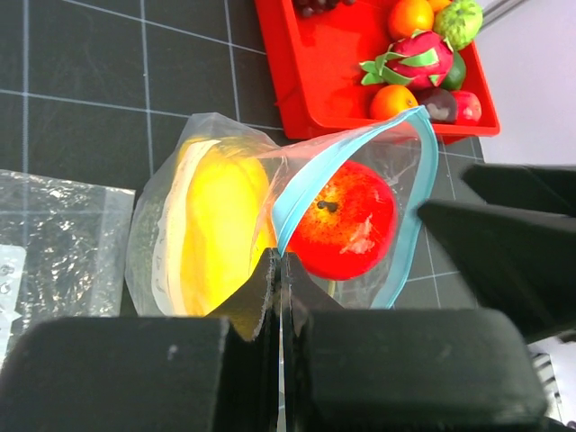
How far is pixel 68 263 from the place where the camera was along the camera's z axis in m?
0.300

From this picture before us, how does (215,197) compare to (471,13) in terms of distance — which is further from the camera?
(471,13)

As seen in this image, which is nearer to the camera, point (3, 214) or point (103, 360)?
point (103, 360)

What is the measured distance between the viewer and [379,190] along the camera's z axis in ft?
0.717

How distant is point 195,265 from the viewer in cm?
21.3

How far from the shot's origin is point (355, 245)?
8.26 inches

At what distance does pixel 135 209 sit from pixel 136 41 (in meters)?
0.186

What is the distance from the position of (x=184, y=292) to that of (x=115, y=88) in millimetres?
251

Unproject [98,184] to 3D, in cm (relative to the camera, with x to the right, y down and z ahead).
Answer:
(-17.7, -3.2, 32.7)

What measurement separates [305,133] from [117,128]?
211 millimetres

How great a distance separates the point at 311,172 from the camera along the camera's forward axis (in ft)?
0.495

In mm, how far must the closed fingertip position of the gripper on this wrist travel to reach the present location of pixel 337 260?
68

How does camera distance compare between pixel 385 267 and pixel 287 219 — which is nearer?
pixel 287 219

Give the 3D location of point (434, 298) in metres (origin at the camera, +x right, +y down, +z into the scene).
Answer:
(0.229, 0.126, 0.554)

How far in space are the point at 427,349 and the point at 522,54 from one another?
0.902 meters

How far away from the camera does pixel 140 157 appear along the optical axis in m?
0.354

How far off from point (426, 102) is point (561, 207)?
0.381 metres

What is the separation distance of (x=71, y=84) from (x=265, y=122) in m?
0.212

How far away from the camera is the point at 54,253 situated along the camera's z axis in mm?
296

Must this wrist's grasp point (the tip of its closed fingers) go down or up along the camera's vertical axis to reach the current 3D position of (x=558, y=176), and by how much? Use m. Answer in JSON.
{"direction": "up", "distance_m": 0.043}

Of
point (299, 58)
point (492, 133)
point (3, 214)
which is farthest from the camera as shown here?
point (492, 133)

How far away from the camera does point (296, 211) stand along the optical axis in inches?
5.62

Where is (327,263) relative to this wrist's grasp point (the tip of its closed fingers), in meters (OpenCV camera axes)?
(0.026, 0.009, 0.060)

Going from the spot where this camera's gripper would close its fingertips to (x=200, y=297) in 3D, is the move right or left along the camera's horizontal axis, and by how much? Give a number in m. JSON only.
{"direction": "left", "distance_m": 0.049}

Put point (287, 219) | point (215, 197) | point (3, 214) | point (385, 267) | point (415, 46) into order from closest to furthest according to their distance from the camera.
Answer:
1. point (287, 219)
2. point (215, 197)
3. point (385, 267)
4. point (3, 214)
5. point (415, 46)

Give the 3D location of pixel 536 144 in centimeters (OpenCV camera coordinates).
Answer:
(49.7, -14.7, 70.0)

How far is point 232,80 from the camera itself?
43.4cm
